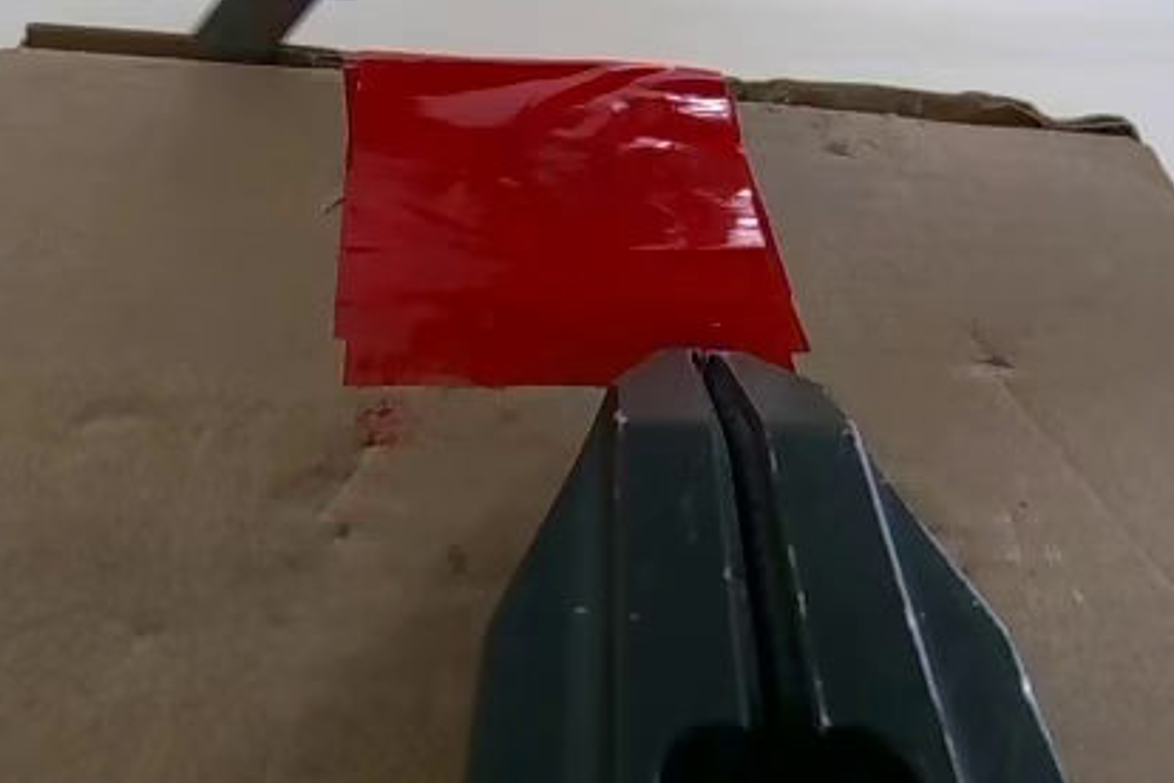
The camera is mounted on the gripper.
What's the camera's distance to the tape at (x=560, y=219)? Answer in millimetres. Around 118 millimeters
What's the tape at (x=560, y=219)'s width? Answer in millimetres. Around 45 millimeters
